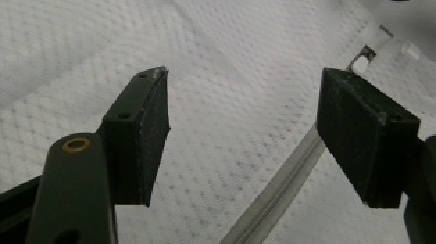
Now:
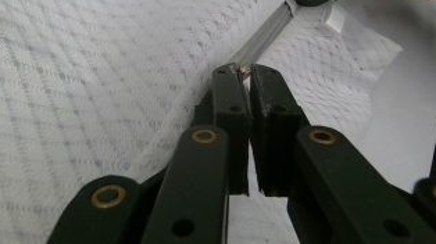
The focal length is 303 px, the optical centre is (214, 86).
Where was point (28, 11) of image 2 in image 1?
[217, 47]
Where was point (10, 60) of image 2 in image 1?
[211, 71]
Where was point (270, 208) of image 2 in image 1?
hidden
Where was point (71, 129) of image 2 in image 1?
[241, 112]
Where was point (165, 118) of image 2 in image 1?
[292, 114]
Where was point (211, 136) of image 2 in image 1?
on the gripper
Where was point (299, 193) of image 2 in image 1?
on the gripper
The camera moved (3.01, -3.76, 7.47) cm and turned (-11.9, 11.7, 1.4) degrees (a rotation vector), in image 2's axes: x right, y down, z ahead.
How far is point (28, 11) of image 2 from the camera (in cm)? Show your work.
Match in image 1: (217, 47)
Lens distortion: small
Corrected for the turn = (217, 47) rotated by (11.9, -11.7, -1.4) degrees = (151, -21)
Disparity in x = 151 − 28 = 123 px
Pixels from centre = 151 − 214 = -63 px
Depth = (focal length × move right − pixels from centre × move ahead) ÷ disparity = (303 × 3.01 − (-63) × 7.47) ÷ 123 = (912.03 − (-470.61)) ÷ 123 = 1382.64 ÷ 123 = 11.2 cm
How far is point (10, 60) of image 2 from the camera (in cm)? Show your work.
Match in image 1: (211, 71)
Lens distortion: small
Corrected for the turn = (211, 71) rotated by (11.9, -11.7, -1.4) degrees = (146, 6)
Disparity in x = 146 − 10 = 136 px
Pixels from centre = 146 − 214 = -68 px
Depth = (focal length × move right − pixels from centre × move ahead) ÷ disparity = (303 × 3.01 − (-68) × 7.47) ÷ 136 = (912.03 − (-507.96)) ÷ 136 = 1419.99 ÷ 136 = 10.4 cm
